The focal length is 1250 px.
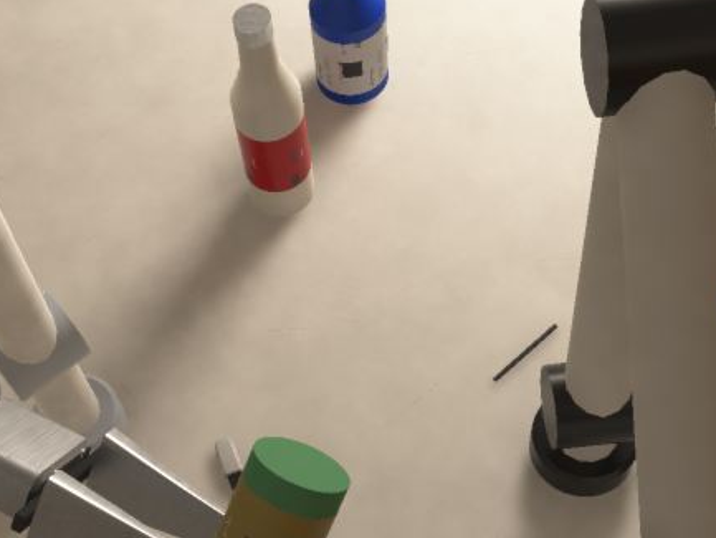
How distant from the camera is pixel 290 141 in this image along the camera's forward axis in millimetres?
1061

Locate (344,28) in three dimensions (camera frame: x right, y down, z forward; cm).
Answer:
(-1.3, -21.1, 112.2)

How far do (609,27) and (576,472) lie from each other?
44.2 cm

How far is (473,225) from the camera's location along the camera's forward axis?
3.719ft

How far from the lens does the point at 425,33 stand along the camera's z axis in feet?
4.10

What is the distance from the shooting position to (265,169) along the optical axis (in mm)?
1086

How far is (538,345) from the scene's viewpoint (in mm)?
1070

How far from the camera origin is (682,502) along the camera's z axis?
601mm

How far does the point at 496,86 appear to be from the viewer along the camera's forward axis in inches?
47.68

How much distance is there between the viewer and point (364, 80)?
118.2 cm

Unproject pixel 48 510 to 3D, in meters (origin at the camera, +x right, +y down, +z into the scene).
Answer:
(-0.149, 0.116, 0.588)

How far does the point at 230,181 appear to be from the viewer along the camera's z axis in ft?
3.85

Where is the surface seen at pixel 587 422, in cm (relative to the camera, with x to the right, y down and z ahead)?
(16.5, 11.1, 91.1)
